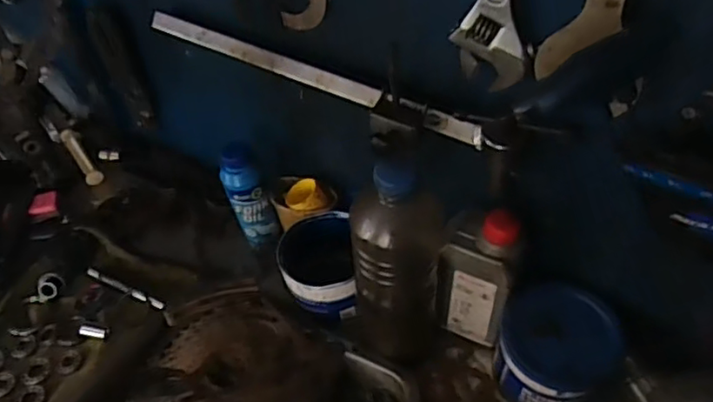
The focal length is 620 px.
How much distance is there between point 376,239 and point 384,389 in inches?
7.52

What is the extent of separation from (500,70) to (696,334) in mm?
294

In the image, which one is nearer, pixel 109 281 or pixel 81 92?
pixel 109 281

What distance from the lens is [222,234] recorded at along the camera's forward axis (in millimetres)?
782

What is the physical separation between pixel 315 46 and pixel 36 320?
0.451 meters

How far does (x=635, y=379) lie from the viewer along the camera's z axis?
585 millimetres

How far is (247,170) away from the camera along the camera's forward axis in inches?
26.85

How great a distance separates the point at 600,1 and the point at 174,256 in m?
0.565

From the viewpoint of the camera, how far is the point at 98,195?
33.02 inches

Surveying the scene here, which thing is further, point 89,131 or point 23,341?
point 89,131

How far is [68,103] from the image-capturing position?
0.919 meters

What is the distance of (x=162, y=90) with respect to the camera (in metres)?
0.774

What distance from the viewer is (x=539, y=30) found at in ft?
1.466

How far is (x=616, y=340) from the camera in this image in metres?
0.574

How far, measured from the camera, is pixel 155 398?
52.9 cm

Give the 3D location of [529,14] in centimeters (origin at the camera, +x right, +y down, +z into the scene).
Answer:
(12.4, -13.4, 44.4)

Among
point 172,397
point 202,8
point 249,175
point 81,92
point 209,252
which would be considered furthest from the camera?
point 81,92

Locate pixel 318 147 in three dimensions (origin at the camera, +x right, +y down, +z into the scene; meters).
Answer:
(-0.043, -0.060, 0.698)

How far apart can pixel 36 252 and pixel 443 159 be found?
529mm

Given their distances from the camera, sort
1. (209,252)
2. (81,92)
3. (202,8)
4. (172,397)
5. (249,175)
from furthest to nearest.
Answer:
1. (81,92)
2. (209,252)
3. (249,175)
4. (202,8)
5. (172,397)

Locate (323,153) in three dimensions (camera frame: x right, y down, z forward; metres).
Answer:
(-0.038, -0.053, 0.697)

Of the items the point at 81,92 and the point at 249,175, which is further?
the point at 81,92

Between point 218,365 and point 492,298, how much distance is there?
0.265 metres
